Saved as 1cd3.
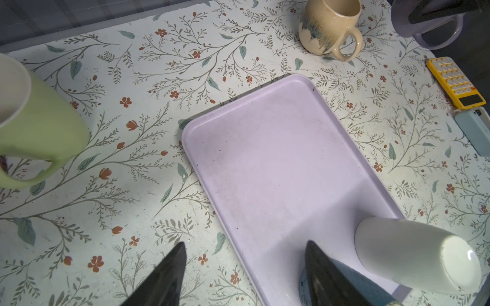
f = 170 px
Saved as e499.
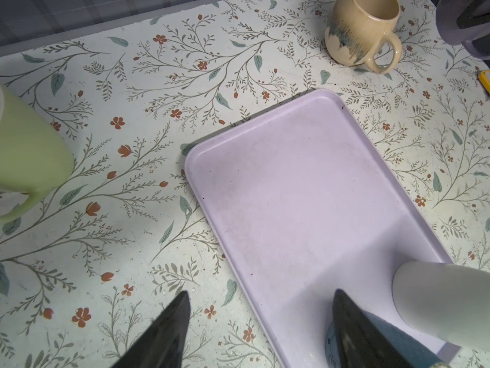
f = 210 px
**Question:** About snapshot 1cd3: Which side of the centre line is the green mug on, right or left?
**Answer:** left

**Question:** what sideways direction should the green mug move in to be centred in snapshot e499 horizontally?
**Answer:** right

